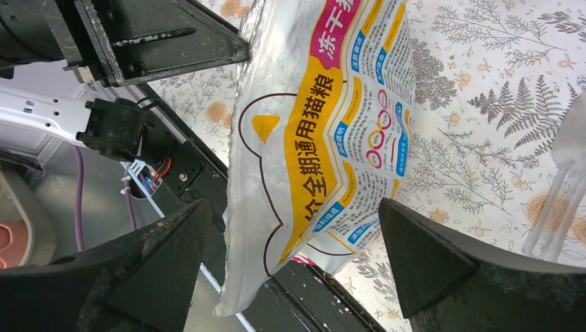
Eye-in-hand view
How far is the translucent plastic scoop laterally from where the fingertips are in inches? No need to be exact. Count right as positive.
13
Tell me how much farther the gripper must advance to line up with the translucent plastic scoop. Give it in inches. No need to be exact.
6
